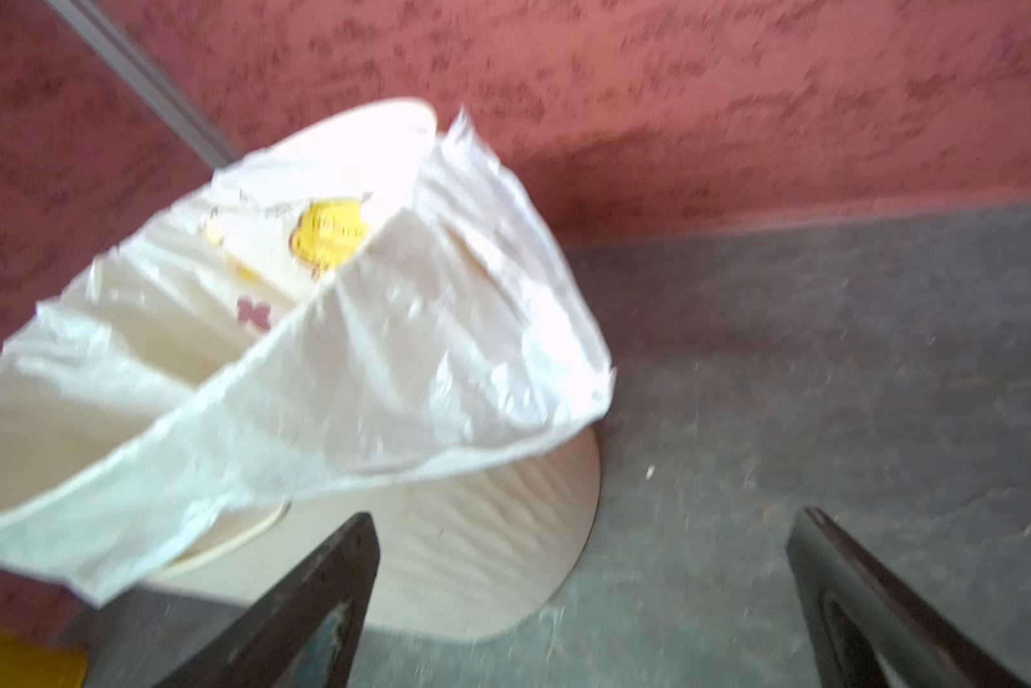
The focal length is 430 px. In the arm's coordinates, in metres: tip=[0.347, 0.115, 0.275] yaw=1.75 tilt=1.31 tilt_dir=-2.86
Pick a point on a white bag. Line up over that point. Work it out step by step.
White bag: pixel (123, 413)
Spot straight below the gripper: below the picture
Gap right in the picture ≈ -0.271 m
Gap up in the picture ≈ 0.094 m
Picture right, in the arm's axes = (cos(yaw), sin(yaw)) = (cos(1.75), sin(1.75)) = (-0.178, 0.984)
Picture up, in the arm's axes = (-sin(yaw), cos(yaw)) = (-0.984, -0.178)
Move = gap right × picture right + gap up × picture up = -0.271 × (-0.178, 0.984) + 0.094 × (-0.984, -0.178) = (-0.044, -0.283) m
Target = tip + move = (0.347, 0.115) + (-0.044, -0.283) = (0.303, -0.168) m
Length of the move = √((-0.044)² + (-0.283)²) = 0.286 m
Lined up before moving (within 0.02 m)? 0.286 ≥ 0.02, so no
